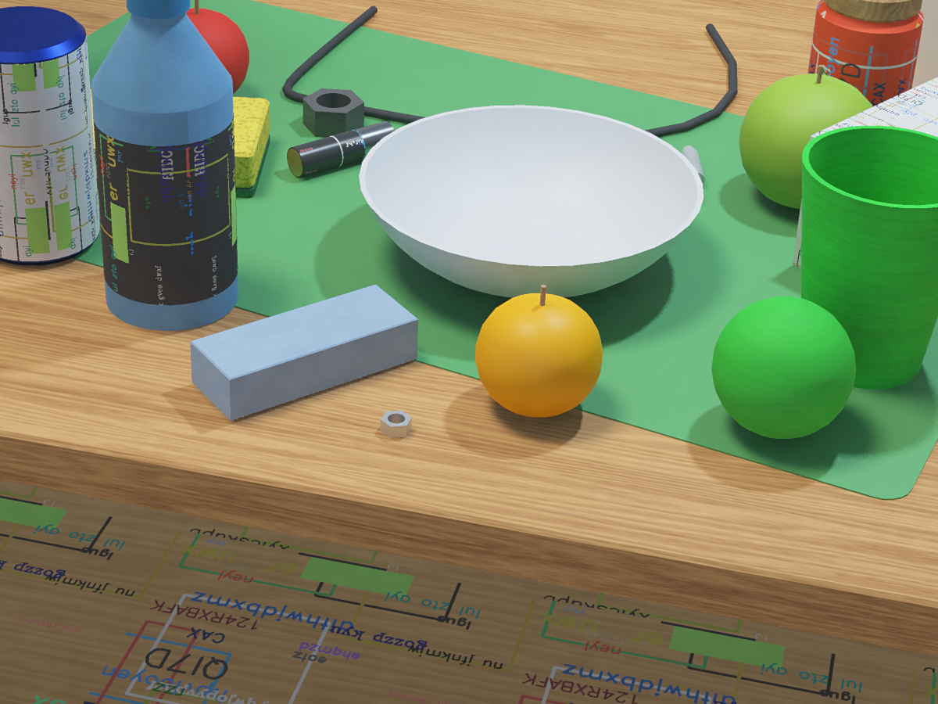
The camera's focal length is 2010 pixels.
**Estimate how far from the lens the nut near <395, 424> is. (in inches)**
36.9 inches.

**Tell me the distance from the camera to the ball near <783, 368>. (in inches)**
35.7 inches.

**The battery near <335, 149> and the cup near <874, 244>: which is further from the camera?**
The battery.

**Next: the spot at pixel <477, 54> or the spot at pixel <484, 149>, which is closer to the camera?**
The spot at pixel <484, 149>.

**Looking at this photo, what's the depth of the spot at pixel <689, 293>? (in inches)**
41.7 inches.

